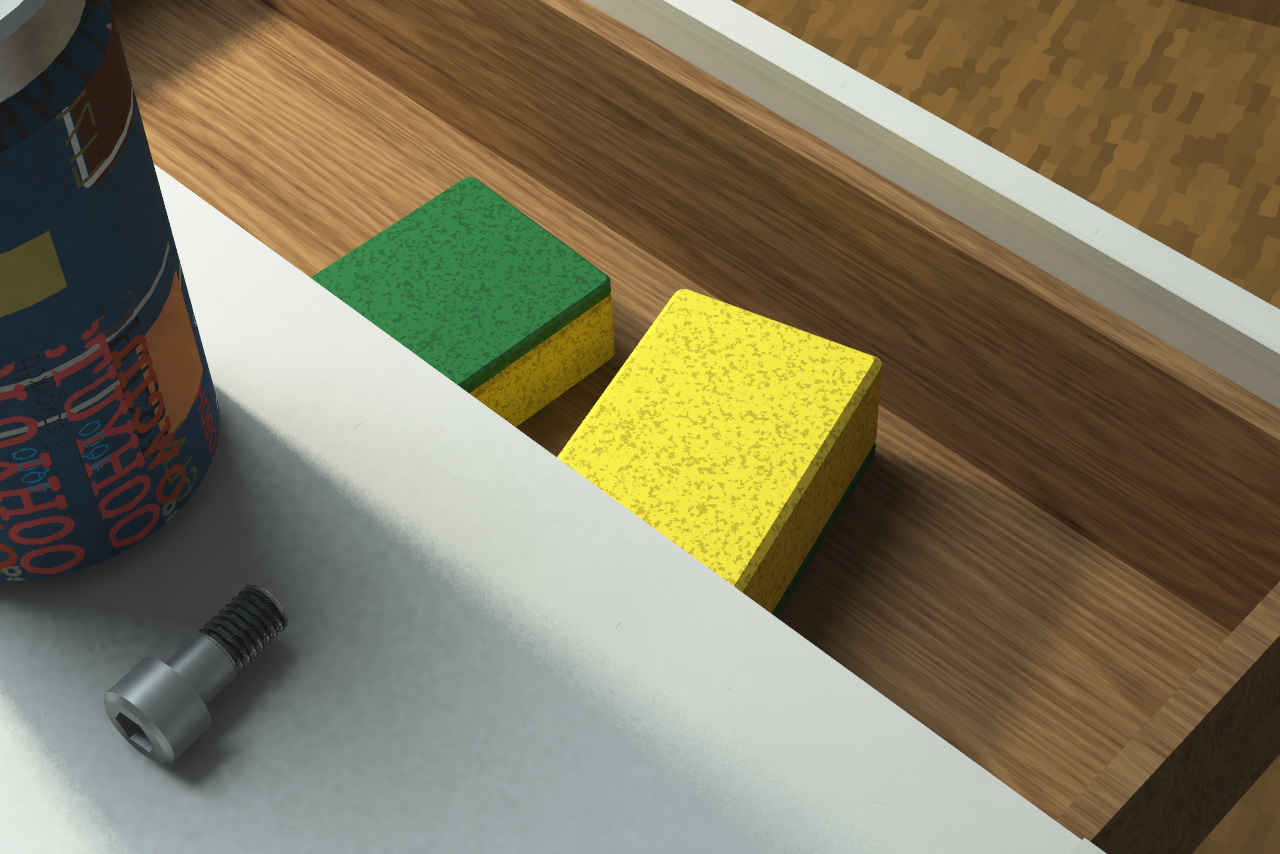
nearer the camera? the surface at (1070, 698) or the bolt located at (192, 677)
The bolt located at (192, 677)
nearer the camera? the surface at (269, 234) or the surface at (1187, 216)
The surface at (269, 234)
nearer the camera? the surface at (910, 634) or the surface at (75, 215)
The surface at (75, 215)
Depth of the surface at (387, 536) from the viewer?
About 0.470 m
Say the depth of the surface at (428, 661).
About 0.449 m
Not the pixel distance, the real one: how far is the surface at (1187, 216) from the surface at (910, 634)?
About 0.768 m
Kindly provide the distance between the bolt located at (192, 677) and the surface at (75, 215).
About 0.093 m
